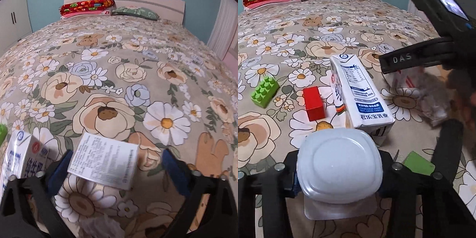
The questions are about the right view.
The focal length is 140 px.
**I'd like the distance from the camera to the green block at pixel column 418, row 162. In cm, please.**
10.4cm

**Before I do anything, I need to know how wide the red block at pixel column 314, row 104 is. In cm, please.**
2.1cm

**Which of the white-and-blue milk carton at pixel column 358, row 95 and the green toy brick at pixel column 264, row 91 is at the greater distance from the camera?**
the green toy brick

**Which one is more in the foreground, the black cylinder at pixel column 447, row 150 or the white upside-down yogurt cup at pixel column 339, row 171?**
the white upside-down yogurt cup

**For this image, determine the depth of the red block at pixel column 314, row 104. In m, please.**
0.157m

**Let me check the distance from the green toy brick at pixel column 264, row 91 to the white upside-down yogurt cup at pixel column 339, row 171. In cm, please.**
15.8cm

